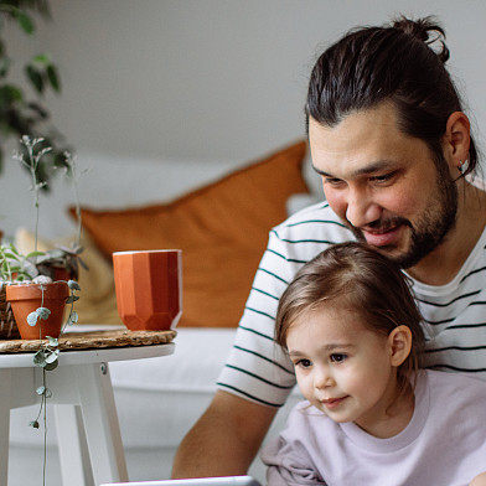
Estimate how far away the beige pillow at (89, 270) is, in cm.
215.0
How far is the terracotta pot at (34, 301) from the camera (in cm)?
106.8
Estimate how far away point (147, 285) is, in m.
1.189
